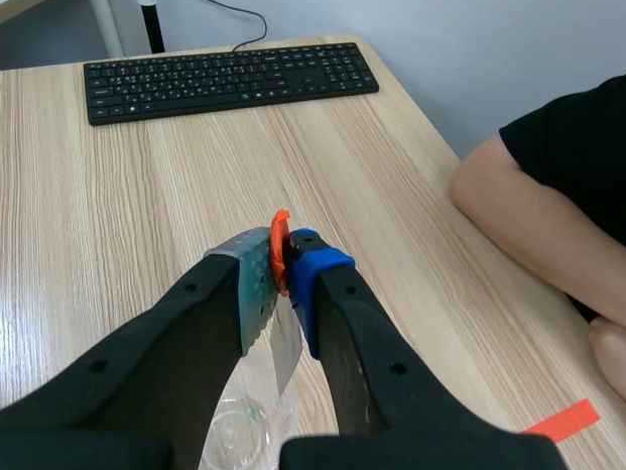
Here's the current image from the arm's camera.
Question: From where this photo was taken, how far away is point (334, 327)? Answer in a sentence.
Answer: It's roughly 8.6 centimeters from the lens.

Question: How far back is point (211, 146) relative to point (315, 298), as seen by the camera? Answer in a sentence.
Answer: Point (211, 146) is 41.0 centimeters farther back.

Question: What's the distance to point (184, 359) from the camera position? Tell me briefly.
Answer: Around 7.9 centimeters.

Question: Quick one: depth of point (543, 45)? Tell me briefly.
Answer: Close to 59.3 centimeters.

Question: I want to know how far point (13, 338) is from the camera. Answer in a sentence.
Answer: Point (13, 338) sits about 35.6 centimeters away.

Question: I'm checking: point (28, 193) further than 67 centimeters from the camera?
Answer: no

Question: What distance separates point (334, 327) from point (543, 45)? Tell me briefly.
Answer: About 69.2 centimeters, straight-line.

